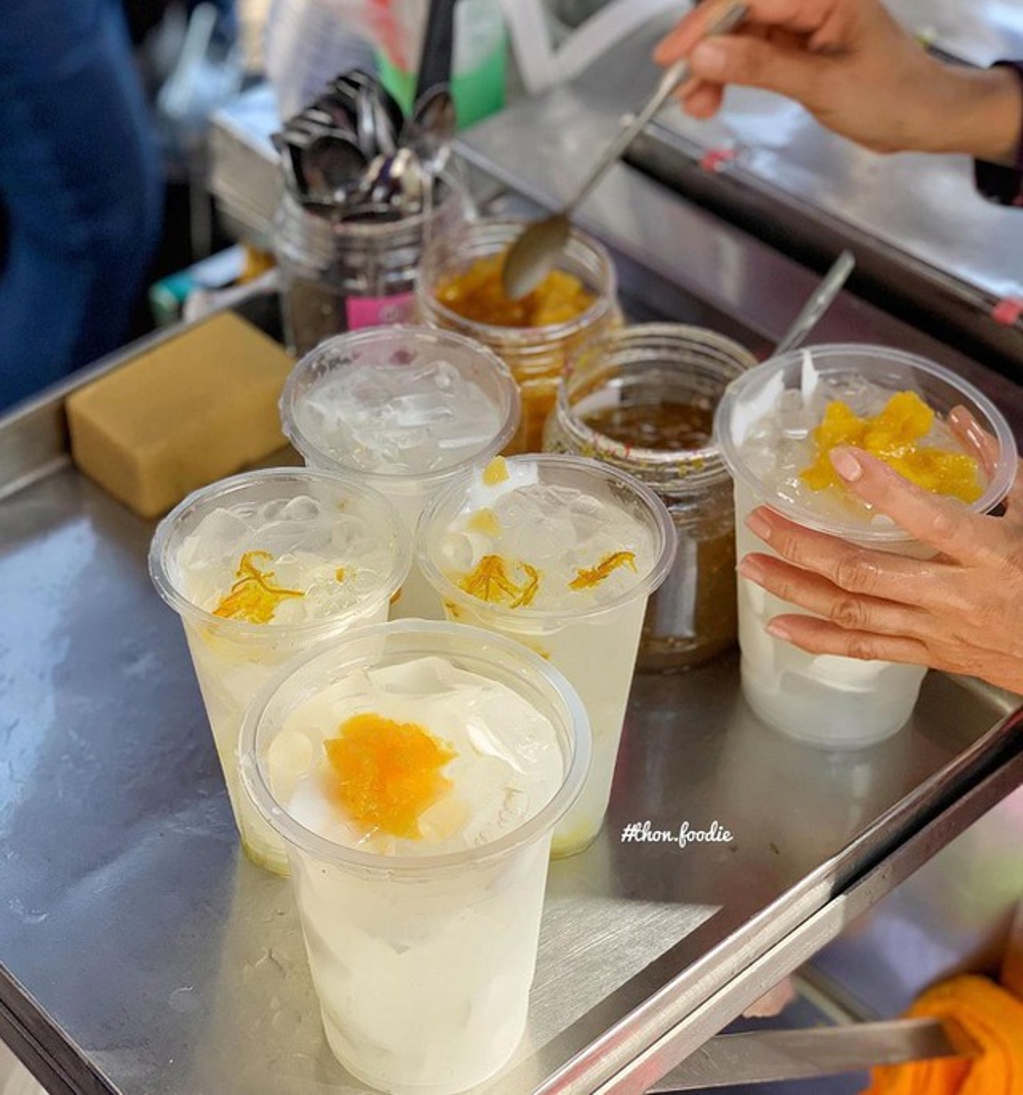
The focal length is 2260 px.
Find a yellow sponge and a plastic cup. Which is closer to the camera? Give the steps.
Yellow sponge: at (181, 414), depth ≈ 82.8 cm
Plastic cup: at (406, 908), depth ≈ 60.4 cm
Comparison: 60.4 < 82.8
Closer: plastic cup
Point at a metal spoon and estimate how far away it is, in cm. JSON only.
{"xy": [817, 304], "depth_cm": 80.6}
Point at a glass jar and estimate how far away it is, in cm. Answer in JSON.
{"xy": [672, 457], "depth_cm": 72.9}
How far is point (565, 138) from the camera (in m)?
0.97
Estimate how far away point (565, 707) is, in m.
0.63
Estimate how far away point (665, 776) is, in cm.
74.2
